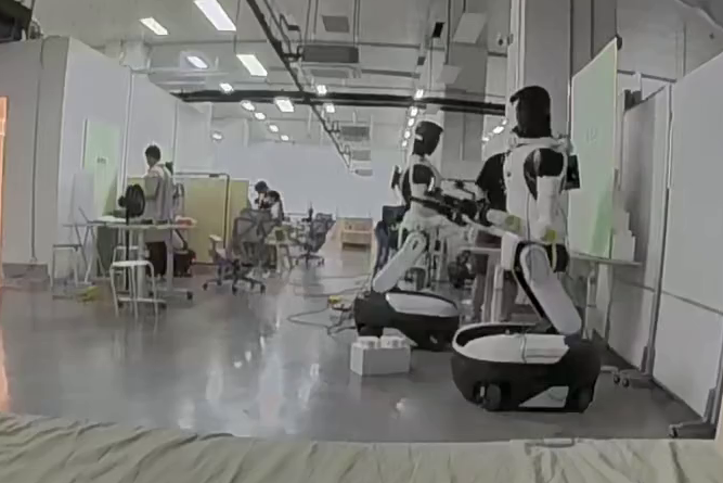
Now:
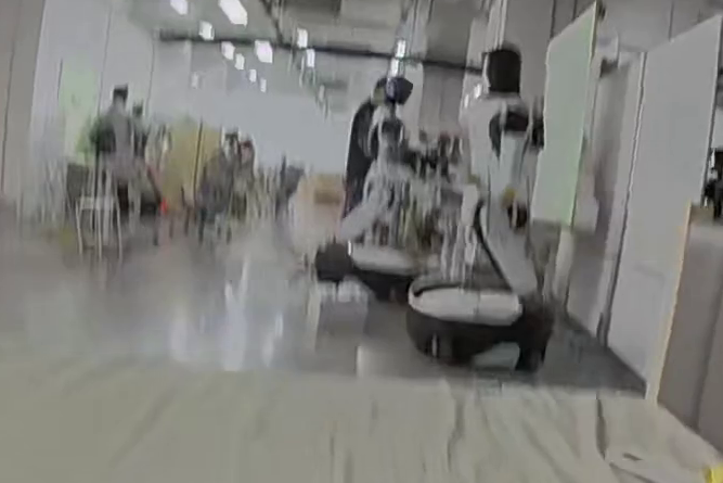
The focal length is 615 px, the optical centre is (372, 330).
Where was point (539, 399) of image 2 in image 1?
[615, 453]
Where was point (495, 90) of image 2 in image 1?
[525, 131]
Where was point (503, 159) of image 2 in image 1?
[540, 200]
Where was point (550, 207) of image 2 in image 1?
[585, 242]
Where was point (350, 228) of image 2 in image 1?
[387, 276]
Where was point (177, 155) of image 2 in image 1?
[206, 211]
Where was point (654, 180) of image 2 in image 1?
[689, 208]
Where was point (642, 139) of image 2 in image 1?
[673, 169]
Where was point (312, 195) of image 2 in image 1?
[340, 242]
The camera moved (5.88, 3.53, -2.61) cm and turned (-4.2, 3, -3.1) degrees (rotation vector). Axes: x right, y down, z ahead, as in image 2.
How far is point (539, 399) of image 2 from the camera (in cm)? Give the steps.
In image 1: (615, 453)
Lens distortion: too large to triangulate
Estimated depth: about 106.6 cm
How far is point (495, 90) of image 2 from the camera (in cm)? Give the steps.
In image 1: (525, 131)
Lens distortion: too large to triangulate
Estimated depth: about 287.6 cm
